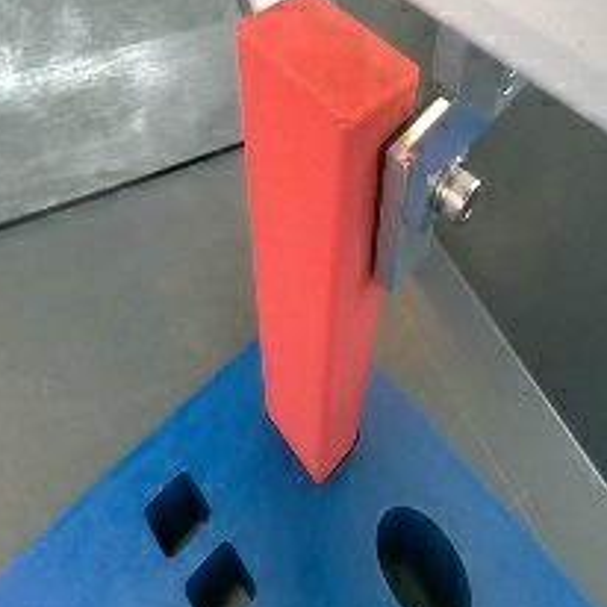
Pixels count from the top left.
Give me the depth of the surface at (284, 169).
A) 0.06 m
B) 0.12 m
=> B
Estimate the distance between the camera and the surface at (139, 402).
A) 0.29 m
B) 0.64 m
C) 1.41 m
D) 3.10 m
=> A
Compute the depth of the surface at (387, 137) in camera coordinates.
A) 0.11 m
B) 0.19 m
=> A
Find the depth of the surface at (596, 310).
A) 0.13 m
B) 0.26 m
=> B
Along the viewing direction, how far away is the surface at (543, 75)?
A) 0.07 m
B) 0.04 m
=> A
Of the surface at (213, 83) and the surface at (310, 437), which is a longer way from the camera?
A) the surface at (310, 437)
B) the surface at (213, 83)
=> B
Let me check the distance from the surface at (543, 75) to the surface at (139, 402).
A) 0.18 m
B) 0.27 m
C) 0.41 m
D) 0.62 m
=> B
